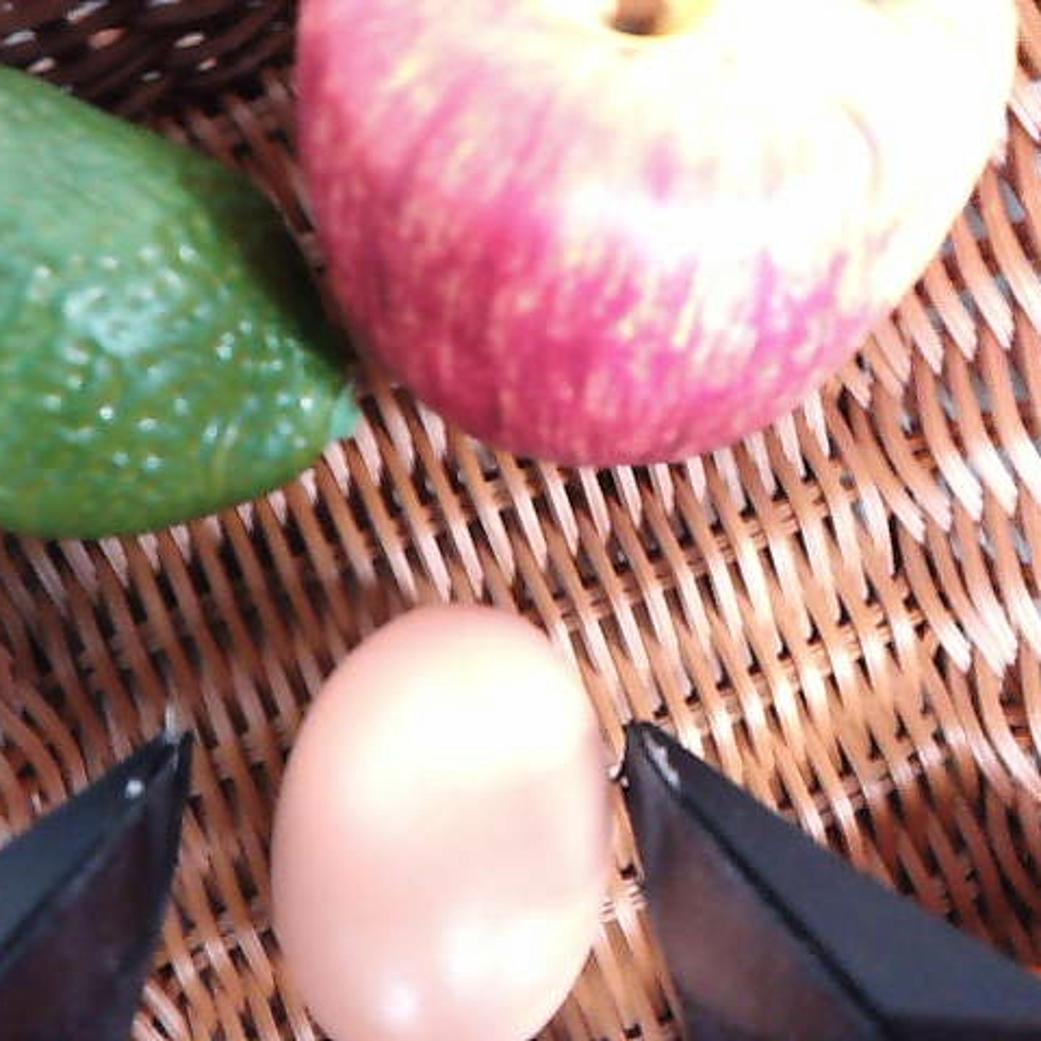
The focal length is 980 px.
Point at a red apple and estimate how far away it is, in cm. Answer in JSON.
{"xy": [610, 239], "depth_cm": 8.2}
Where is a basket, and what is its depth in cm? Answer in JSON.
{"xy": [840, 597], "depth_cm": 15.4}
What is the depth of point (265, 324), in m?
0.111
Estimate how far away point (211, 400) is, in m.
0.110
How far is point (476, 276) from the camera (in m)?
0.088
